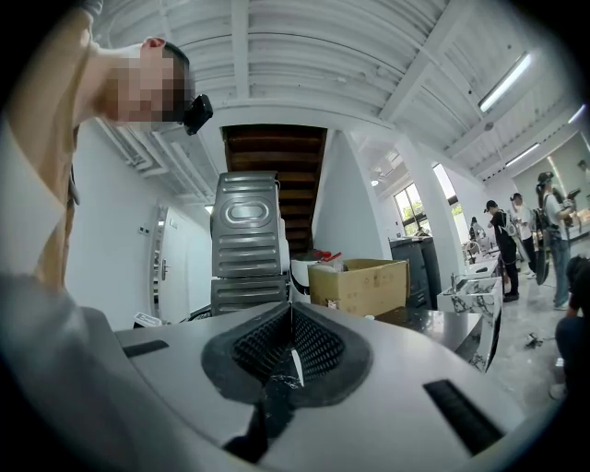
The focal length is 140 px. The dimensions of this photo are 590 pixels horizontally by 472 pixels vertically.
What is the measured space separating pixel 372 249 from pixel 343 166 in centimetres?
100.8

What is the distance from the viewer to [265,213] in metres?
1.01

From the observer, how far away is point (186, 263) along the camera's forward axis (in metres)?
2.53

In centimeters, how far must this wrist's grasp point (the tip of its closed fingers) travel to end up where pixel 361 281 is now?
72.4

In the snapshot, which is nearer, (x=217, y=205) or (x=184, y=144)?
(x=217, y=205)

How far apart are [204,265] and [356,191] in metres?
3.87

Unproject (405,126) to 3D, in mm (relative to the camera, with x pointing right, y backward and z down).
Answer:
(1589, -1363, -1541)

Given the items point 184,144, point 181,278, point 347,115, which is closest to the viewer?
point 347,115

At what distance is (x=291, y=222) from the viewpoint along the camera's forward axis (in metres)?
2.54

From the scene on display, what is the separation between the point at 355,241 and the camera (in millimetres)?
1396

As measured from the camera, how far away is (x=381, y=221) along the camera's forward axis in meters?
1.10

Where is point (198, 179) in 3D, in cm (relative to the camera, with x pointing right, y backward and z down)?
(-151.5, -190.2, -89.4)

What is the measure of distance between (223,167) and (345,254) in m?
2.07

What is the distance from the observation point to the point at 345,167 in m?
1.46

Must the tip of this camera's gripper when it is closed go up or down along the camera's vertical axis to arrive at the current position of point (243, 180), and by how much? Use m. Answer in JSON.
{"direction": "up", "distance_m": 0.499}

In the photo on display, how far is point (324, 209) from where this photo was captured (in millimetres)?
2106

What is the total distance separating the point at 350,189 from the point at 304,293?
4.211ft

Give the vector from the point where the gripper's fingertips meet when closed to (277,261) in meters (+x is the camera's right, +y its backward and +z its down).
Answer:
(-0.103, -0.824, 0.125)

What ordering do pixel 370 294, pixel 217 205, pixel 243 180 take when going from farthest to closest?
pixel 243 180 > pixel 217 205 > pixel 370 294

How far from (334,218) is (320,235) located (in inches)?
22.29

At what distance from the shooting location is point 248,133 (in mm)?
1449

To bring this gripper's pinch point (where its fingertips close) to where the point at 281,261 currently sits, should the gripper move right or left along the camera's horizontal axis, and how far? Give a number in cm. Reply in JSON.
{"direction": "left", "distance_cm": 7.4}

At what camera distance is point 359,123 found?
129.6cm

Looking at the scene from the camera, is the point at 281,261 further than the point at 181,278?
No

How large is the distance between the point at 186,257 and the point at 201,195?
1359 mm

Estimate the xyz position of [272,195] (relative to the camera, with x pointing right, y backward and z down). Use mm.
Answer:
(-162, -1055, -304)
